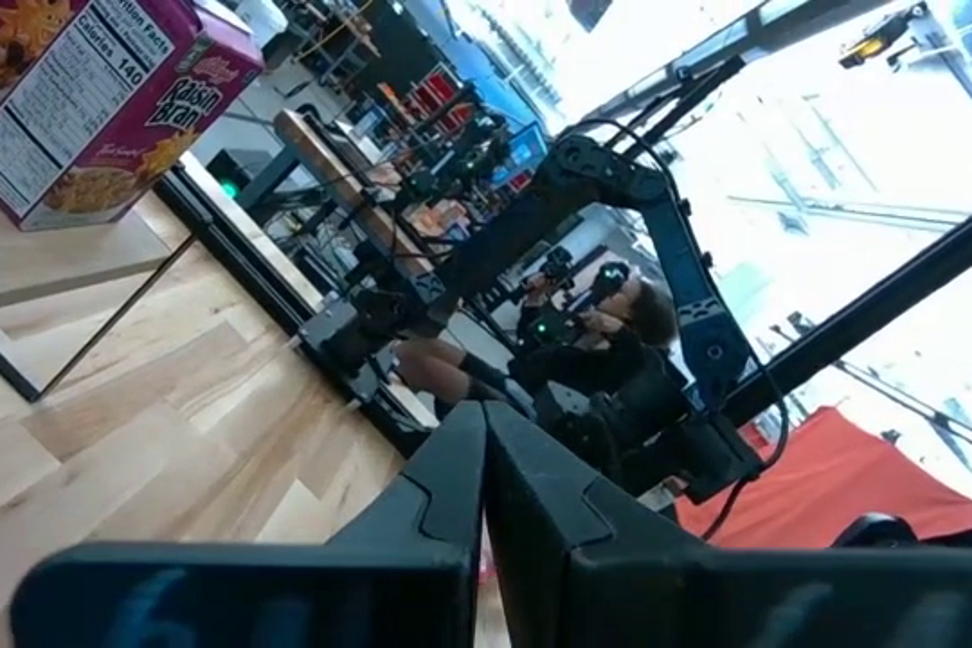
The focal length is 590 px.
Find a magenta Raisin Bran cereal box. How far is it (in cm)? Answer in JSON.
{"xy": [144, 71], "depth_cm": 23.5}
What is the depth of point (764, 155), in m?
4.45
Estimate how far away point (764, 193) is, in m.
4.48
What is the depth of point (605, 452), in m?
0.58
